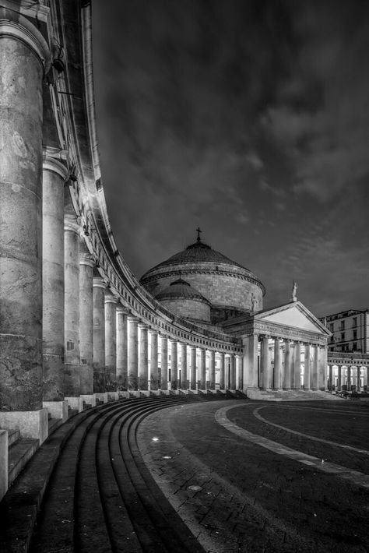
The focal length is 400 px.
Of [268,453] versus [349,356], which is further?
[349,356]

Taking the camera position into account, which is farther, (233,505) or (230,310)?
(230,310)

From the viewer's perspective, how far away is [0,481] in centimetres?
470

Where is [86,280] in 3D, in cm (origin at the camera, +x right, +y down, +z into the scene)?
(-415, 18, 1683)

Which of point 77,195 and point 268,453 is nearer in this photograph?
point 268,453

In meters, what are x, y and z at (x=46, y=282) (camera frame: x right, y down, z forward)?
(-3.59, 0.15, 10.40)

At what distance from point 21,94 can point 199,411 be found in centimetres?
2117

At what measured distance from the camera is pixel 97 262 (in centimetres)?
1911

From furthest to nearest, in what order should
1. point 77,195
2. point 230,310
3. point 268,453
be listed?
point 230,310 > point 77,195 > point 268,453

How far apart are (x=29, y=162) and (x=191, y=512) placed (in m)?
6.62

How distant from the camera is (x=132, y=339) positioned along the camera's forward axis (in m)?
30.4

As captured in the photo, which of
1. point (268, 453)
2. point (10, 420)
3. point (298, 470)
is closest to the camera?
point (10, 420)

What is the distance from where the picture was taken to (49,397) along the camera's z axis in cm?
968

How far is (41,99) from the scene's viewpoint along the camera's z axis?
8070mm

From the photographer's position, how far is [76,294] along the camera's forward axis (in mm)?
13789

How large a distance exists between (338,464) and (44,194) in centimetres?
1037

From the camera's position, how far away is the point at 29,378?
22.8 ft

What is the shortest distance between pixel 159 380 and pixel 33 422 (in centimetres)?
3086

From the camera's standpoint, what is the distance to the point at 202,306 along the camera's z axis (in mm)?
60688

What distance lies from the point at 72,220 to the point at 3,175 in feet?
23.0

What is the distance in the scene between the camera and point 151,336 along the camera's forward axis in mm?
36062

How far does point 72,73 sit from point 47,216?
4928 millimetres

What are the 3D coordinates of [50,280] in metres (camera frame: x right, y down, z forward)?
(-3.49, 0.11, 10.45)
